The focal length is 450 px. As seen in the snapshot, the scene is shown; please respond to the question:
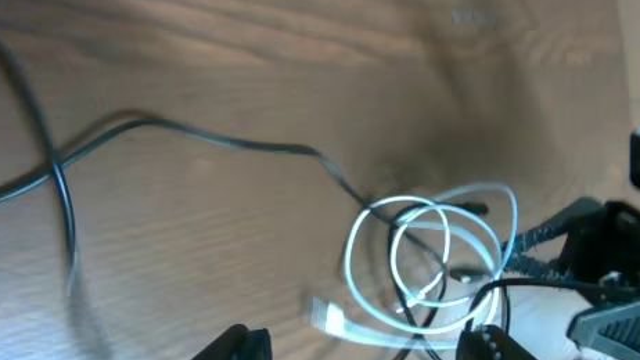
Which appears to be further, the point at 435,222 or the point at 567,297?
the point at 567,297

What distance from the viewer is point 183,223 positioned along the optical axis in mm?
242

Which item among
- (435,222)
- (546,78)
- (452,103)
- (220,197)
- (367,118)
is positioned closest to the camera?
(220,197)

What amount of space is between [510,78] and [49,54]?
1.400ft

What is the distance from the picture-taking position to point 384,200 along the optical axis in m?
0.34

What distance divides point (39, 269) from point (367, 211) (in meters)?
0.20

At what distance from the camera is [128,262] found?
22.4cm

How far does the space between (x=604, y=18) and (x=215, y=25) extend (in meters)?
0.70

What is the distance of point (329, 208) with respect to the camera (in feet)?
0.99

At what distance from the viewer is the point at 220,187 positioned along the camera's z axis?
25.6 cm

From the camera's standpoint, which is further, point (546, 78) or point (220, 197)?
point (546, 78)

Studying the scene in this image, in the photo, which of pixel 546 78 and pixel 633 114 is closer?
pixel 546 78

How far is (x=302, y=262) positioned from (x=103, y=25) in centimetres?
16.7

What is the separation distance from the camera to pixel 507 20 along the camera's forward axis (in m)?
0.48

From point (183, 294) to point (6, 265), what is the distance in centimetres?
7.6

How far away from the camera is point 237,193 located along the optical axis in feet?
0.86

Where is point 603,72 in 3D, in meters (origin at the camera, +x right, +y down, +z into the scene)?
(0.451, -0.172, 0.676)

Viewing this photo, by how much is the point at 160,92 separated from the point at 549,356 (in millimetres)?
505

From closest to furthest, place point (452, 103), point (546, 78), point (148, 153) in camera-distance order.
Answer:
point (148, 153)
point (452, 103)
point (546, 78)

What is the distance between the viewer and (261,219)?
270mm

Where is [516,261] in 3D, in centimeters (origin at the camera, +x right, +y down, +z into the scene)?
(12.5, 5.2, 27.5)

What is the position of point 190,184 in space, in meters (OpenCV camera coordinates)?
(-0.067, 0.003, 0.245)

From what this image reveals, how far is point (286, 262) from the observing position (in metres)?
0.28
